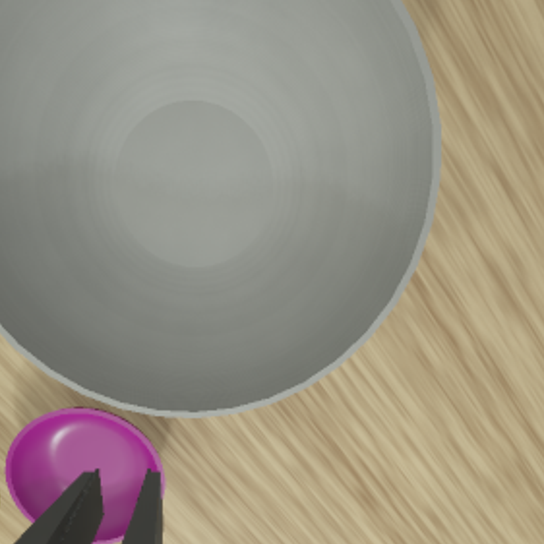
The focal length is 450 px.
- the surface at (150, 372) depth (from camera): 8.1 in
- depth reading for the bowl located at (74, 452): 9.7 in
- the surface at (262, 105) distance to camera: 8.9 in
- depth at the surface at (510, 506): 11.0 in
- more remote of the surface at (72, 53) and the surface at (442, 250): the surface at (442, 250)
- the surface at (33, 393) depth (from camera): 9.6 in
- the bowl located at (74, 452) ↔ the surface at (229, 268) distance: 5.7 in
- the surface at (229, 268) depth: 9.3 in
